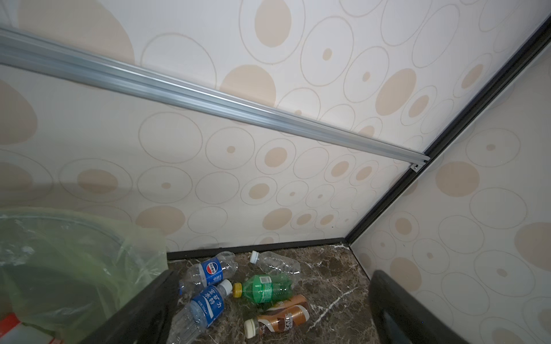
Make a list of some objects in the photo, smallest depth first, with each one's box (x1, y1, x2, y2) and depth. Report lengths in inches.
clear plastic bottle: [167, 280, 232, 344], 15.2 in
brown drink bottle: [244, 295, 309, 339], 18.3 in
green plastic bottle: [233, 274, 293, 304], 19.3 in
clear plastic bottle: [180, 251, 238, 297], 19.4 in
metal rail: [0, 26, 429, 171], 20.1 in
clear plastic bottle: [250, 251, 300, 283], 23.0 in

